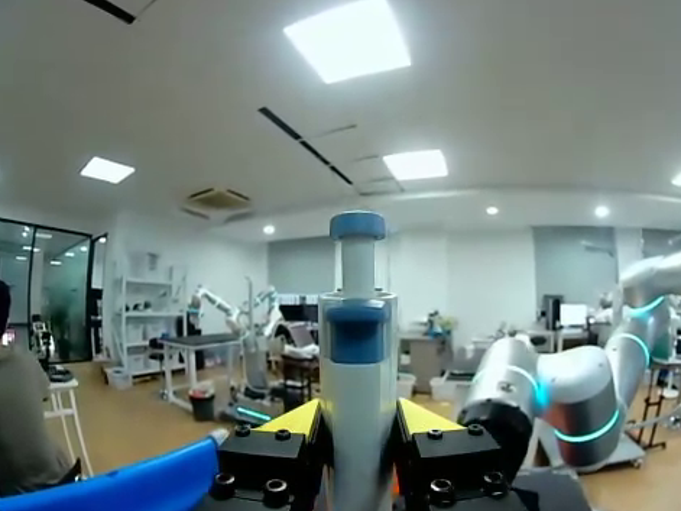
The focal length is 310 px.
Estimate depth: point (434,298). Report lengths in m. 4.975 m
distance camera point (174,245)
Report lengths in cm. 462.2 cm
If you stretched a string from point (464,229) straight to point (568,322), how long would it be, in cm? 243.5 cm
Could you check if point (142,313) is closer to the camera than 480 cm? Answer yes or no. yes
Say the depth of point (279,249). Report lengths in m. 6.449 m
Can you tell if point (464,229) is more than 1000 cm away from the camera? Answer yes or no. no
